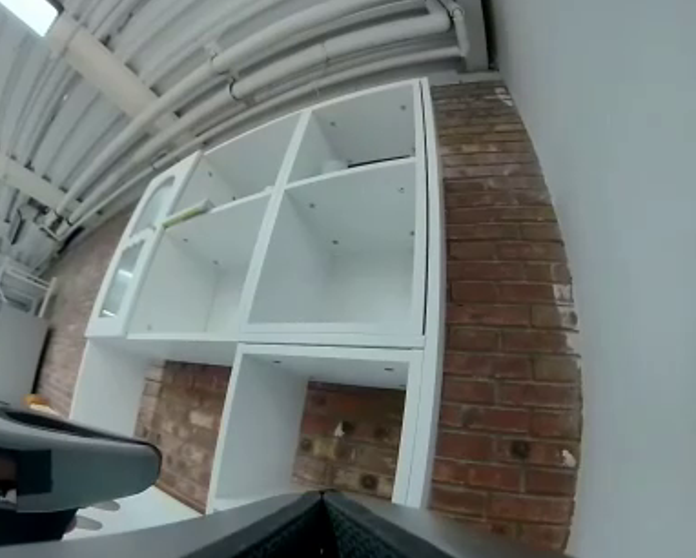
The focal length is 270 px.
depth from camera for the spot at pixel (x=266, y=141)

78.7 centimetres

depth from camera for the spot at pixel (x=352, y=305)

64.3 centimetres

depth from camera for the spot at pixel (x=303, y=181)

53.5 centimetres

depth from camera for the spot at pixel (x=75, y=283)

180.6 centimetres

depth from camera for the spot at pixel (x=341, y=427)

56.7 centimetres

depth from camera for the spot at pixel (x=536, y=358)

51.3 centimetres

